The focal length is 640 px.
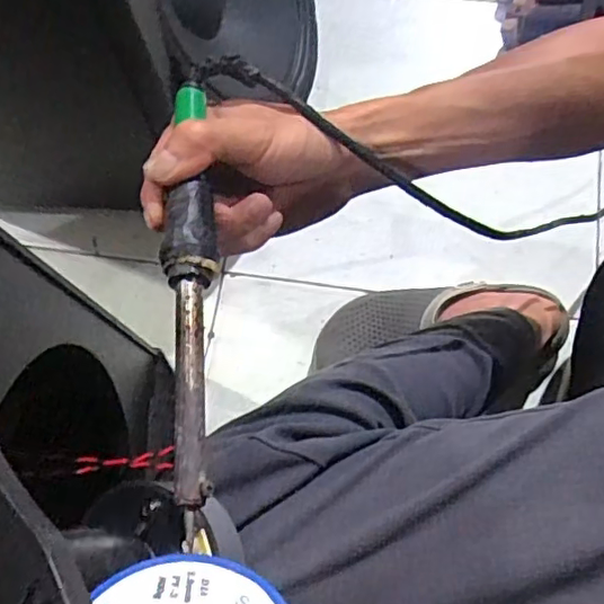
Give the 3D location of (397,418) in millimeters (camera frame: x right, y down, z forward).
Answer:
(54, 67, 364)

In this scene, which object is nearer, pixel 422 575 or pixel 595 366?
pixel 422 575

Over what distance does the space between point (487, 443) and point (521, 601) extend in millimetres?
76

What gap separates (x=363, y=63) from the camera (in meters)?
0.754

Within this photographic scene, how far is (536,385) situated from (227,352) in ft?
1.043

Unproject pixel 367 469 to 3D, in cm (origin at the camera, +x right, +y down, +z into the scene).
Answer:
(3.3, 8.3, 31.9)

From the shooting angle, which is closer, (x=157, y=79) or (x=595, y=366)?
(x=157, y=79)

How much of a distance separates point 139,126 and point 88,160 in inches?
3.26

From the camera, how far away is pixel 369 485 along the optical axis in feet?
1.015

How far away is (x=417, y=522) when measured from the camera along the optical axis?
29.5 cm

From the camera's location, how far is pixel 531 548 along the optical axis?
11.77 inches

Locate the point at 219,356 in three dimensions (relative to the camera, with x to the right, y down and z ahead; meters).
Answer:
(-0.087, 0.057, 0.672)

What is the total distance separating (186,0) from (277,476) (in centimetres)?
49.4

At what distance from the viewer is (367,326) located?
24.66 inches

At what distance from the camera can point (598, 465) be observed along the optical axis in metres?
0.329

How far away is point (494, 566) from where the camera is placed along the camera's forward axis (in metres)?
0.293

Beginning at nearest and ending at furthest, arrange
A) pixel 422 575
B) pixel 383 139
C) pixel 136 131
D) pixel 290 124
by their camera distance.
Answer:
1. pixel 422 575
2. pixel 290 124
3. pixel 383 139
4. pixel 136 131

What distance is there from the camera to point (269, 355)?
67.0 cm

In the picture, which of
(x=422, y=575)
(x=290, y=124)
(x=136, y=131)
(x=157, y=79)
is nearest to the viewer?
(x=422, y=575)

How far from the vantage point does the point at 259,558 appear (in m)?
0.272

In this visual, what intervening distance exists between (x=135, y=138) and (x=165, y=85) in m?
0.071

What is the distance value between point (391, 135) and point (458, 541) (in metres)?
0.212

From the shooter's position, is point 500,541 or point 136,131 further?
point 136,131
